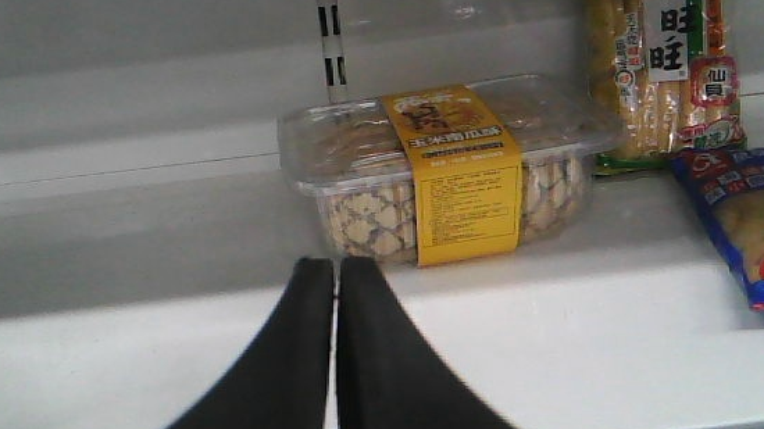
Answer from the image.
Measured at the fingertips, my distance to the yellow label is 342 millimetres.
